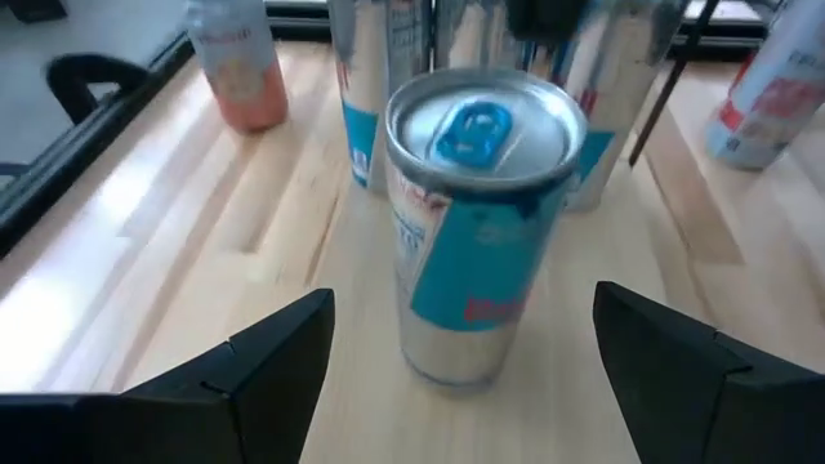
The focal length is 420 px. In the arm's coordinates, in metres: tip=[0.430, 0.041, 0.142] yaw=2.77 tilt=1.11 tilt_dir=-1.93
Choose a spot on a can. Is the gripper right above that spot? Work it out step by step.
Can: at (487, 126)
Going straight down, the gripper lands at: (443, 440)
Offset right in the picture ≈ 0.011 m
Offset up in the picture ≈ 0.039 m
Picture right, in the arm's axes = (cos(yaw), sin(yaw)) = (cos(2.77), sin(2.77)) = (-0.932, 0.363)
Picture up, in the arm's axes = (-sin(yaw), cos(yaw)) = (-0.363, -0.932)
Move = offset right · picture right + offset up · picture up = 0.011 · (-0.932, 0.363) + 0.039 · (-0.363, -0.932) = (-0.024, -0.032) m
New position = tip + move = (0.430, 0.041) + (-0.024, -0.032) = (0.406, 0.009) m
Length of the move = √((-0.024)² + (-0.032)²) = 0.040 m
Lined up (within 0.02 m)? 0.040 ≥ 0.02, so no
